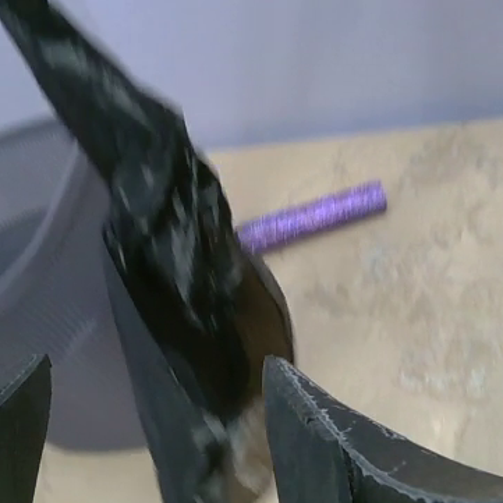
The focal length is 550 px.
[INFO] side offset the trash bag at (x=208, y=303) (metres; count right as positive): 0.02
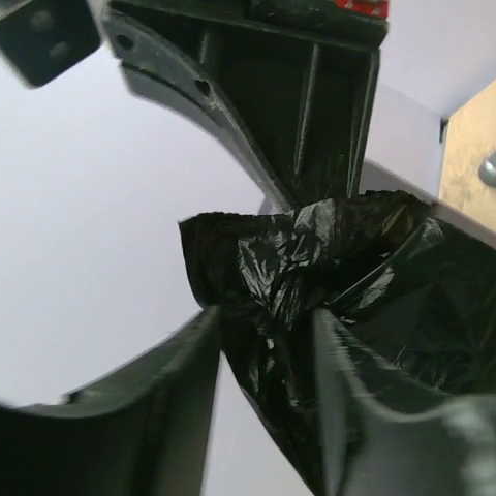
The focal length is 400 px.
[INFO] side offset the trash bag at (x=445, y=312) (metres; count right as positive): 0.06
